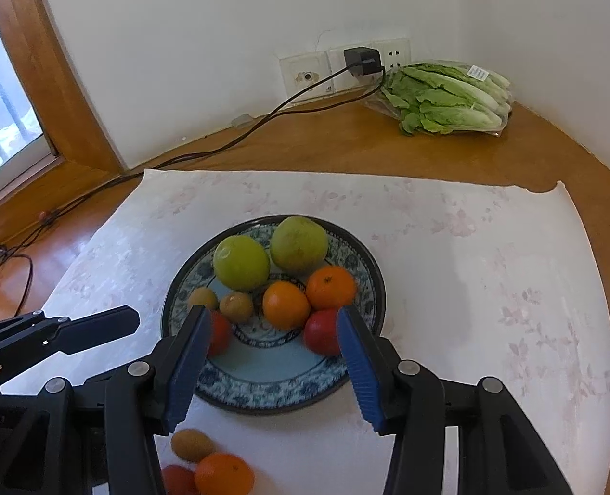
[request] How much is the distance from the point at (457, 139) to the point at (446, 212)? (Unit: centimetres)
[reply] 16.3 cm.
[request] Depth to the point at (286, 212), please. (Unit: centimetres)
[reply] 30.8 cm.
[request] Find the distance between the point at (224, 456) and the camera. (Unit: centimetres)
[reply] 14.1 cm.
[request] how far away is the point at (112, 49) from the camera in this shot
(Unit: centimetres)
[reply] 32.1 cm.
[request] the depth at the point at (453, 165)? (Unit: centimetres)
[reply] 32.3 cm.
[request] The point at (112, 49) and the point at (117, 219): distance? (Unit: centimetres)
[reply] 28.5 cm.
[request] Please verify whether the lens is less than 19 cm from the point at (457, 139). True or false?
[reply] False.
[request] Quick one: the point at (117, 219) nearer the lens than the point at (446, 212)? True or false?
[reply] False.
